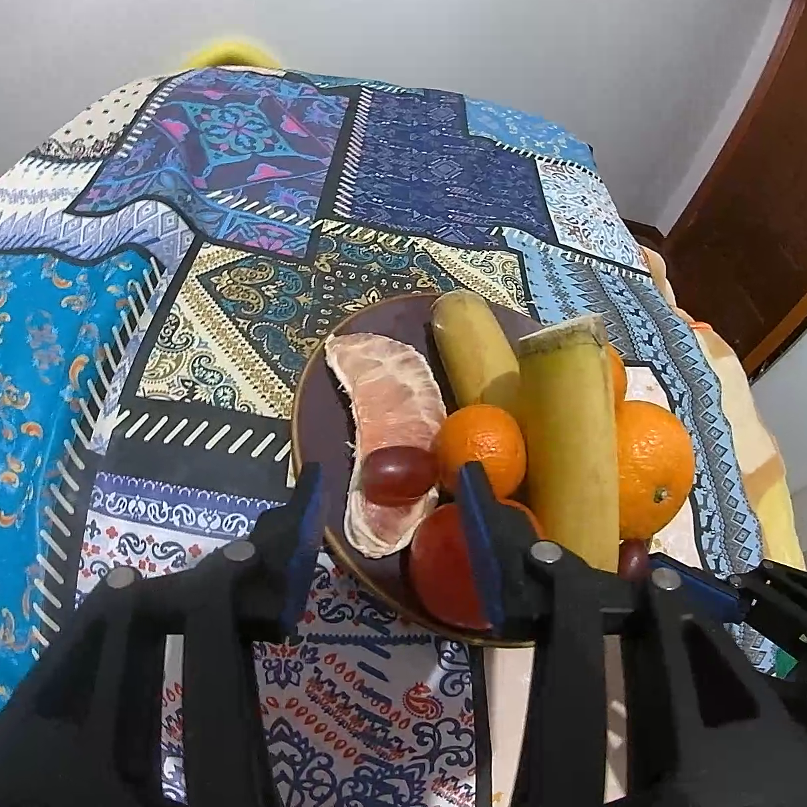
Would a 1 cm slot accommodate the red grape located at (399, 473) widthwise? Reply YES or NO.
NO
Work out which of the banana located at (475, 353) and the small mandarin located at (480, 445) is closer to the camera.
The small mandarin sits closer.
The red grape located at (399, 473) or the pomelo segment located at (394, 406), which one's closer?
It looks like the red grape is nearer.
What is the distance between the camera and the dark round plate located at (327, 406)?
The depth is 17.0 cm.
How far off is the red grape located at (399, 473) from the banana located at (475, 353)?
About 7.8 cm, straight-line.
